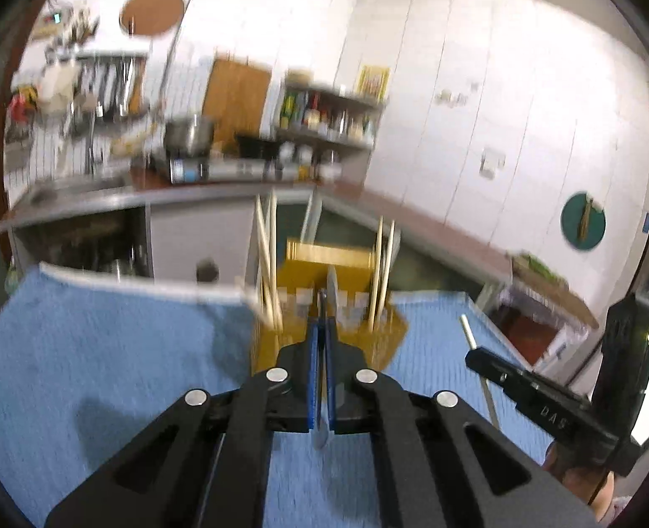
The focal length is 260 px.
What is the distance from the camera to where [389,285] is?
4.198ft

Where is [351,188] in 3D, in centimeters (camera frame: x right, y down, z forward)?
(17.3, -48.2, 161.5)

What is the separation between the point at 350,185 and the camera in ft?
5.61

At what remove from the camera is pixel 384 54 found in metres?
1.45

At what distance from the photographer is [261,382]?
0.244 feet

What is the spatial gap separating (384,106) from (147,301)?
1.86 metres

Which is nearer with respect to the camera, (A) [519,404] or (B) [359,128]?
(A) [519,404]

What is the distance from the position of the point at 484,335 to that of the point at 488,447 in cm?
58.0

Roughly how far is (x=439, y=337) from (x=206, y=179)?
1007 millimetres

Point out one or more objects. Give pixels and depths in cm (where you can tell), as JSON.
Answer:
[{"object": "metal spoon handle", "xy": [321, 435]}, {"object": "yellow perforated utensil holder", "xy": [287, 342]}, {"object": "blue cloth", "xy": [111, 338], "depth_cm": 25.4}, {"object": "kitchen counter", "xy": [111, 195], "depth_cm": 63.5}]

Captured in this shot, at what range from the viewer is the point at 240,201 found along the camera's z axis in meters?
1.15

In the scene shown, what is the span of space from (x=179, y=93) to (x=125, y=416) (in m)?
1.49

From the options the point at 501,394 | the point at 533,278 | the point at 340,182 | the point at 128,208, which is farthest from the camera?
the point at 340,182

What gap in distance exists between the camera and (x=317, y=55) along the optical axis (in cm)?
151.9

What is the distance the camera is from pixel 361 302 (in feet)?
1.05

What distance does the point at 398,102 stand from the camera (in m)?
1.51

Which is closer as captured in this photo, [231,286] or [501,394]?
[501,394]

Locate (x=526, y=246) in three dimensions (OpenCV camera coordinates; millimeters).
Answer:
(1218, -103, 1215)
